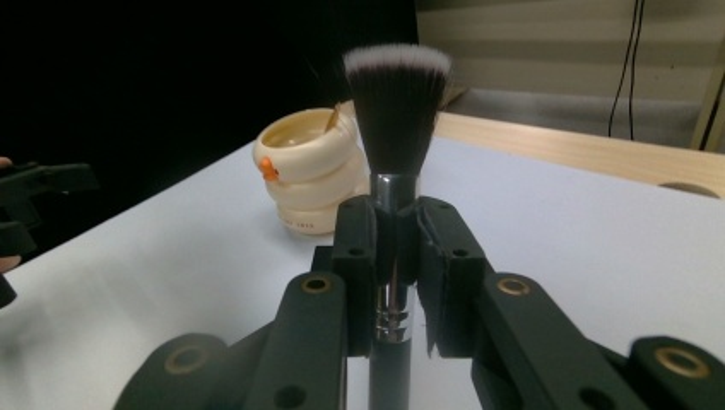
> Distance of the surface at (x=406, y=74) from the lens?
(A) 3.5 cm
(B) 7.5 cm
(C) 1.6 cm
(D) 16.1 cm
B
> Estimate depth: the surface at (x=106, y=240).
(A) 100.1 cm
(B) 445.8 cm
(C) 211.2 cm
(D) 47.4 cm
D
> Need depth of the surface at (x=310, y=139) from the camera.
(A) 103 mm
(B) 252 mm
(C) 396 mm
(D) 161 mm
C
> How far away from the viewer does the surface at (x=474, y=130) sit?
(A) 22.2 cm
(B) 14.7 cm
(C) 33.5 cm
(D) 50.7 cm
D
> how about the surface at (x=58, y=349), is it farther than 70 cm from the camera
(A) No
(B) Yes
A
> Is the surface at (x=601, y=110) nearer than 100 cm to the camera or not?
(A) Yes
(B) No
B
